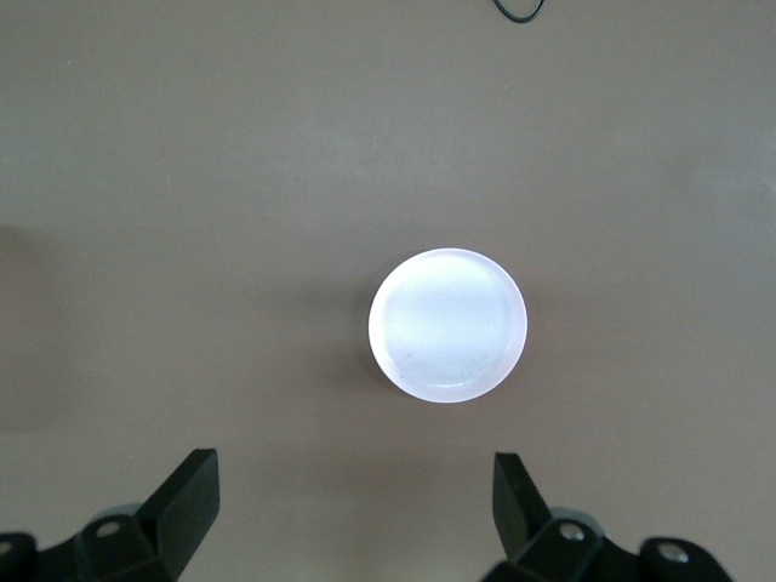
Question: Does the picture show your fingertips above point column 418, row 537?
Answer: Yes.

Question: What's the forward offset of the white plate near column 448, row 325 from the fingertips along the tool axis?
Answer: 403 mm from the fingertips.

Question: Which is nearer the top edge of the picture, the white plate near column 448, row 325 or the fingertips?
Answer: The white plate near column 448, row 325 is nearer the top of the picture than the fingertips.

